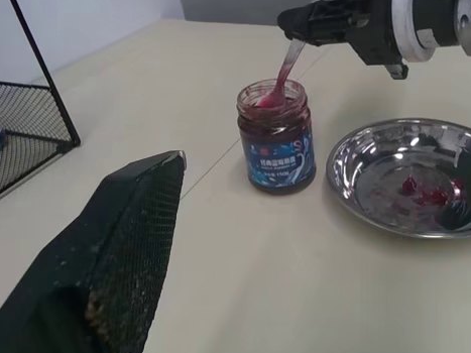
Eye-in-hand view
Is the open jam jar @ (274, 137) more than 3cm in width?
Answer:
yep
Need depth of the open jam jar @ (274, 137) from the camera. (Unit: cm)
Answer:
28.5
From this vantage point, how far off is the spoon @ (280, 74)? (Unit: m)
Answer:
0.304
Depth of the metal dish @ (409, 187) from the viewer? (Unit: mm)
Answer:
298
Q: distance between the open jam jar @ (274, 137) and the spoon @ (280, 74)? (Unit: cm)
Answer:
5.2
